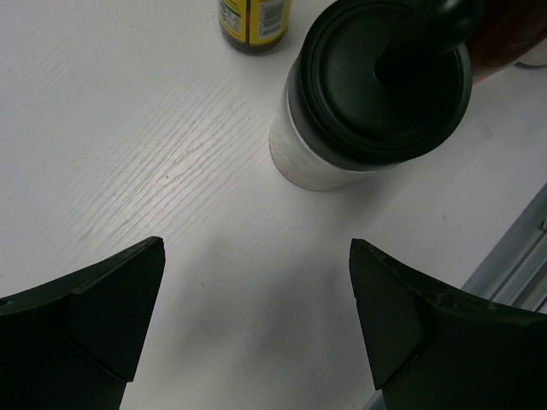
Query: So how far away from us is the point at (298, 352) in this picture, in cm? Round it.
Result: 22cm
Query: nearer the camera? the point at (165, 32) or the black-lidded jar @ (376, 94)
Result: the black-lidded jar @ (376, 94)
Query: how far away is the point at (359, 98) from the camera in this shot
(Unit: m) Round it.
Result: 0.11m
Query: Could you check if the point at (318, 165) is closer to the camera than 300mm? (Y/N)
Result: Y
